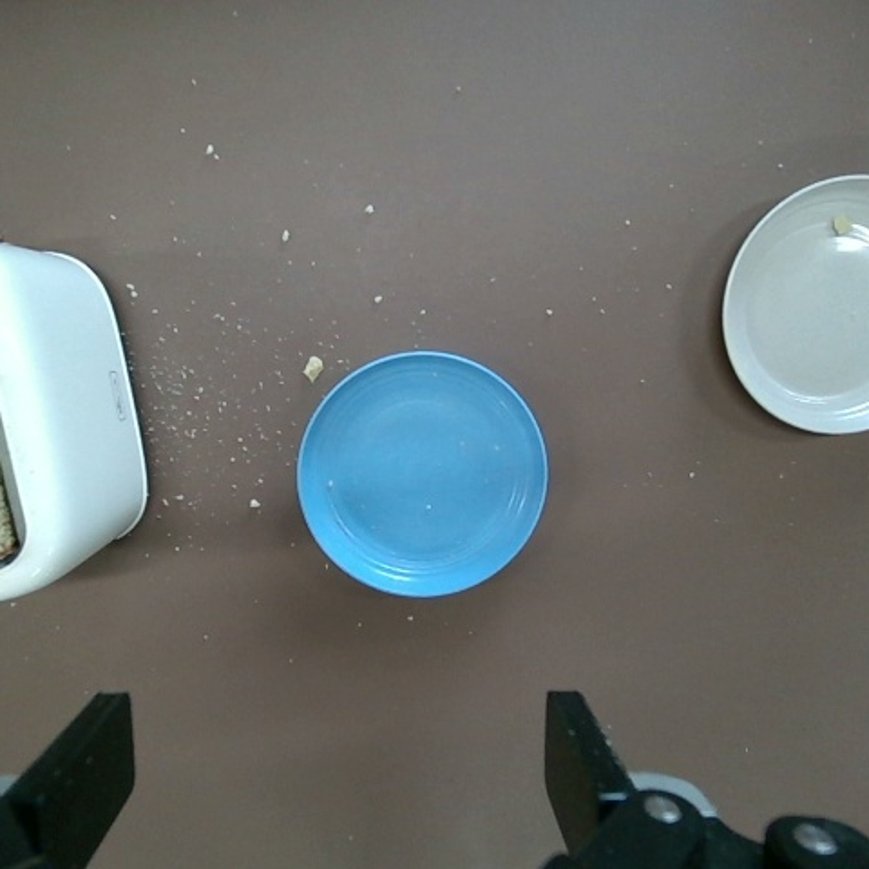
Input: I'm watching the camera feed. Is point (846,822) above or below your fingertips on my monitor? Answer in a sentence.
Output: Point (846,822) appears below the fingertips in the camera image.
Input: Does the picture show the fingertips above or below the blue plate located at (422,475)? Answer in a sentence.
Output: The fingertips appear below the blue plate located at (422,475) in the picture.
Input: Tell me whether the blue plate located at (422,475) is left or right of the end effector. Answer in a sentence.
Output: In the photo, the blue plate located at (422,475) is found to the right of the gripper.
